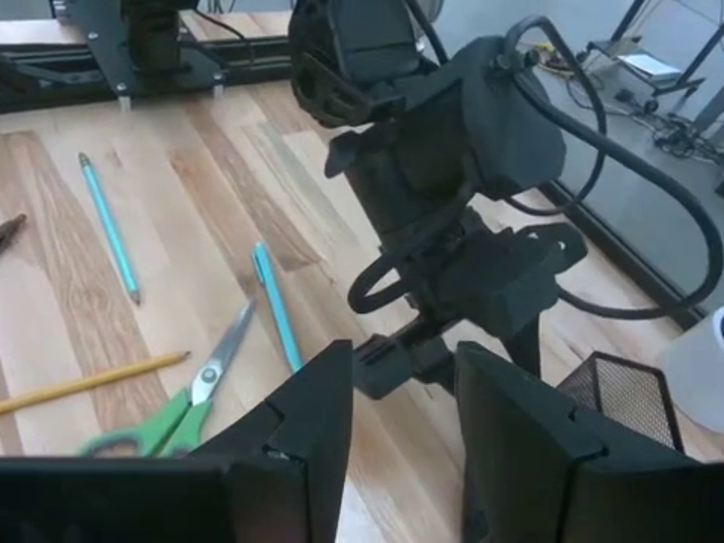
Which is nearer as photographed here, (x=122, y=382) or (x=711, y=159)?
(x=122, y=382)

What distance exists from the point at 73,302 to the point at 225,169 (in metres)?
0.204

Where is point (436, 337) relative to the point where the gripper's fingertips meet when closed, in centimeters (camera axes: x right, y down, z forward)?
(3.7, 2.3, 20.3)

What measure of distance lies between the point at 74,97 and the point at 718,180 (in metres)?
2.923

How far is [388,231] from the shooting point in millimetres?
300

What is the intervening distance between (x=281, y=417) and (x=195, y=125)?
536 millimetres

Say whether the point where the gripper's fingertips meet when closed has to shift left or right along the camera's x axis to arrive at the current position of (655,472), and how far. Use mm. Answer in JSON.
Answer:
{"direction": "right", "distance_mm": 18}

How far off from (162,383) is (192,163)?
24.7 centimetres

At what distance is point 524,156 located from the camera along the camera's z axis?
9.38 inches

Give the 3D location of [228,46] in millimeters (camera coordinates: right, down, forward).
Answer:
(-171, -288, 624)

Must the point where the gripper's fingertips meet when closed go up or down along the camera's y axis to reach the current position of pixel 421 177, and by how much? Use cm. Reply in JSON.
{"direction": "up", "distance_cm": 7.0}

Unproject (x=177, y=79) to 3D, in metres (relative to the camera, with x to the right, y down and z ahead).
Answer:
(-0.209, -0.217, 0.551)

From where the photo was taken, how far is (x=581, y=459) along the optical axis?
59 mm

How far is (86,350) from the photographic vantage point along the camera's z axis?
1.165 feet

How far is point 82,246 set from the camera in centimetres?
41.0

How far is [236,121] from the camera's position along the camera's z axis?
1.858 feet

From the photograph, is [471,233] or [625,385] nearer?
[471,233]

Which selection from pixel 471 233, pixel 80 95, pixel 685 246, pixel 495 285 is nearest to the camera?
pixel 495 285

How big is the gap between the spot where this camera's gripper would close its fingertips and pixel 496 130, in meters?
0.156

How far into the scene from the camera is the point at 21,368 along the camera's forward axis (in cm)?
33.6

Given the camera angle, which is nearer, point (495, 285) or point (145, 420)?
point (495, 285)

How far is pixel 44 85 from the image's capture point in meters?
0.490

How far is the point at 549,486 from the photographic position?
65 millimetres

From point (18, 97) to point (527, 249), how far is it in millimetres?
509

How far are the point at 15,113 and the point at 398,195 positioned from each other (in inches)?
17.26

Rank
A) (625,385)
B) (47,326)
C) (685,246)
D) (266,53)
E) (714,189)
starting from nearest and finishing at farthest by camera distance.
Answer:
(625,385), (47,326), (266,53), (685,246), (714,189)

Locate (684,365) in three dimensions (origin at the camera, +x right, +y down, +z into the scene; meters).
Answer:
(0.294, 0.086, 0.445)
